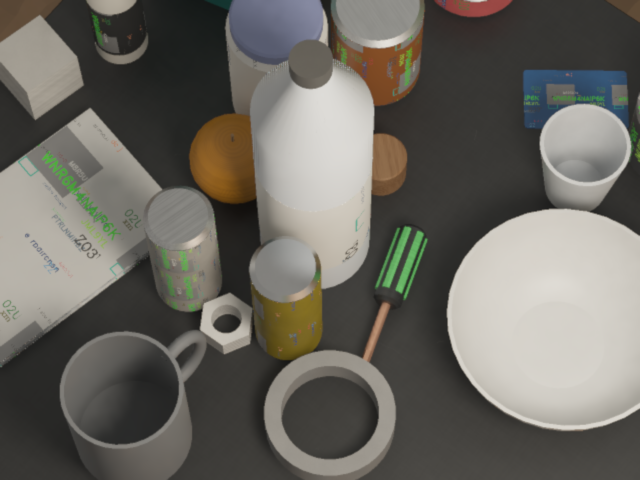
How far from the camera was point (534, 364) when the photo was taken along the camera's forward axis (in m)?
1.699

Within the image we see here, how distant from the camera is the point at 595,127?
5.652ft

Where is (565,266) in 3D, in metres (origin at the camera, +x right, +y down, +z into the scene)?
(0.195, 0.021, 1.717)

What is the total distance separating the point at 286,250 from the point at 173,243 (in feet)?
0.275

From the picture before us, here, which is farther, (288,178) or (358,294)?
(358,294)

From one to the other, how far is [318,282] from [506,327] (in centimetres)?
19.3

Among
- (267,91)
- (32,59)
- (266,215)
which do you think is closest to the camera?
(267,91)

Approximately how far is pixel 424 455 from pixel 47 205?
367mm

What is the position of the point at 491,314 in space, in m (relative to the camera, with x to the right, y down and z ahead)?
(0.135, 0.059, 1.706)

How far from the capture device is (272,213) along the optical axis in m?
1.621

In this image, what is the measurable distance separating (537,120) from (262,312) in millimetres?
315

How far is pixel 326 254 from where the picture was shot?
1665 millimetres

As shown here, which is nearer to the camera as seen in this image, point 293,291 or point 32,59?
point 293,291

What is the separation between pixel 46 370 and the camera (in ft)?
5.591

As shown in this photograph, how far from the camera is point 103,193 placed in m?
1.753

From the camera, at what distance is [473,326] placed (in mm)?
1690

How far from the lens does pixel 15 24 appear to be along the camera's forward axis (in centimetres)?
258.7

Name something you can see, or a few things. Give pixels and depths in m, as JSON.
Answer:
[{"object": "screwdriver", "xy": [396, 277], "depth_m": 1.707}]
